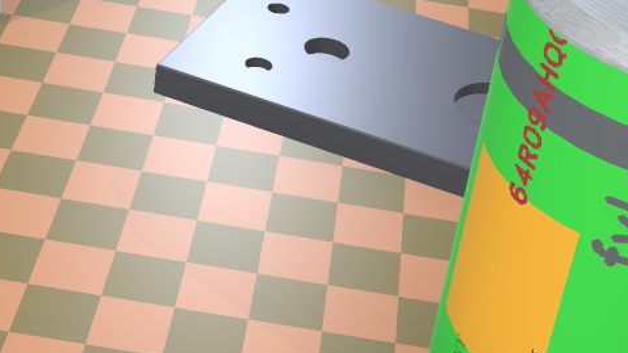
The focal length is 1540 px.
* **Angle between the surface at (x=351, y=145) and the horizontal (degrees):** 90
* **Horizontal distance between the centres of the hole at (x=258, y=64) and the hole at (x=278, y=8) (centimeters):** 4
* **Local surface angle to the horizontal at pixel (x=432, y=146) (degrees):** 0
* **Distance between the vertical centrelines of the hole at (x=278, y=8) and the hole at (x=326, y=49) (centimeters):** 3
